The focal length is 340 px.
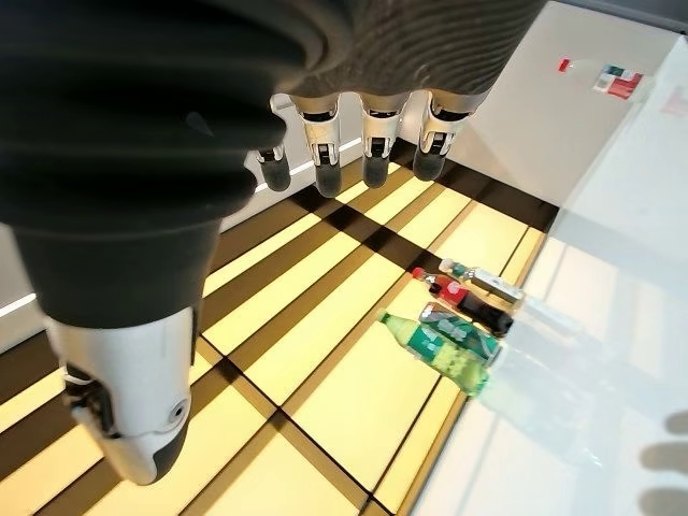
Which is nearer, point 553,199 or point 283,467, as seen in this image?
point 283,467

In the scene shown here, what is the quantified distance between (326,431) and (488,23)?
65.8 cm

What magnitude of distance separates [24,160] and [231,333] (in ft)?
2.476

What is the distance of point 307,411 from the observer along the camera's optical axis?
0.653 metres

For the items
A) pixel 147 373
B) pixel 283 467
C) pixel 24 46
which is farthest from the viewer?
pixel 283 467

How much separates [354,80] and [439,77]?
0.072 feet

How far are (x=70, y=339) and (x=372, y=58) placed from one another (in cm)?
8.2

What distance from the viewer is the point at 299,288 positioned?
2.844 feet

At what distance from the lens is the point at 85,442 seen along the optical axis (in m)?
0.585

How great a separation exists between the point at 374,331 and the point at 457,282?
0.712 feet

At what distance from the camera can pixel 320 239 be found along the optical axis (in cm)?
99.7

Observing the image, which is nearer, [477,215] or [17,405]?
[17,405]

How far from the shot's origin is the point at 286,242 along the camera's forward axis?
3.209 ft

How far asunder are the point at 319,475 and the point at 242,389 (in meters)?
0.214

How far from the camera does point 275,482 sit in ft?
1.879

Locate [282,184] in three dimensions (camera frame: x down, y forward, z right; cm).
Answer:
(-4.7, 18.0, -2.4)

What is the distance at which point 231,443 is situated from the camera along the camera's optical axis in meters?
0.610

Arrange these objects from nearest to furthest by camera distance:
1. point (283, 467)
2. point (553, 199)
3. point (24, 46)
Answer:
point (24, 46) < point (283, 467) < point (553, 199)

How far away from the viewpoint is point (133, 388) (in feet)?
0.224

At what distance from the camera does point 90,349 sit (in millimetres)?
62

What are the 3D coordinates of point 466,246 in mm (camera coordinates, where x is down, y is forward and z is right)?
(-82, 1025, 415)

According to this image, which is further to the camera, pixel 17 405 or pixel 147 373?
pixel 17 405

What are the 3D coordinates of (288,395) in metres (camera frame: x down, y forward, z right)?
(0.239, 0.677, -0.077)
